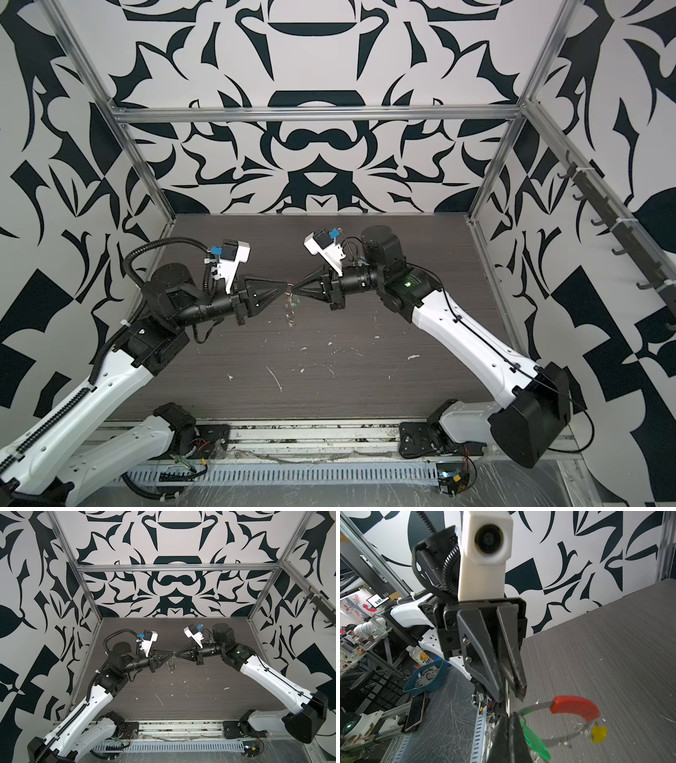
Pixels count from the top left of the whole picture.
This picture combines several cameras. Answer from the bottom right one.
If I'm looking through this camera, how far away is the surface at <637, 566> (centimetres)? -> 59.2 cm
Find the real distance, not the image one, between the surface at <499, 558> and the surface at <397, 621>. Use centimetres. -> 42.0 cm
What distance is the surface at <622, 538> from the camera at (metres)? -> 0.538 m
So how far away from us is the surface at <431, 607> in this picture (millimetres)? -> 261 mm
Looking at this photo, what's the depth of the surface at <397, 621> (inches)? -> 15.8 in
